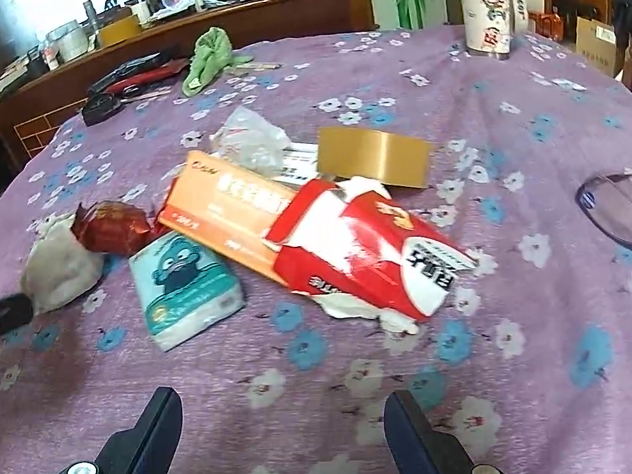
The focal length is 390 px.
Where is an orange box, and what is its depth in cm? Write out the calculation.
Pixel: (226, 215)
Endpoints: (219, 253), (257, 173)
Size in the image = √((257 − 219)² + (253 − 173)²) = 89 px
Actual size ≈ 4.8 cm
Depth = focal length × actual size ÷ size in the image = 390 × 4.8 ÷ 89 = 21.0 cm
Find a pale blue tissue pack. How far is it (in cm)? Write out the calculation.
Pixel: (187, 292)
Endpoints: (141, 307), (223, 259)
Size in the image = √((223 − 141)² + (307 − 259)²) = 95 px
Actual size ≈ 5.3 cm
Depth = focal length × actual size ÷ size in the image = 390 × 5.3 ÷ 95 = 21.8 cm
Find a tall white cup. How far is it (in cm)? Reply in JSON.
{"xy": [485, 1], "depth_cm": 37.5}
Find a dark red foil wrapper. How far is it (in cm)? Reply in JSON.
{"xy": [114, 228], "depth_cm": 24.7}
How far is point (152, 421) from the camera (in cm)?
9.4
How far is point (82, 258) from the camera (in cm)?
24.1
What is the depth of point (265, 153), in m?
0.266
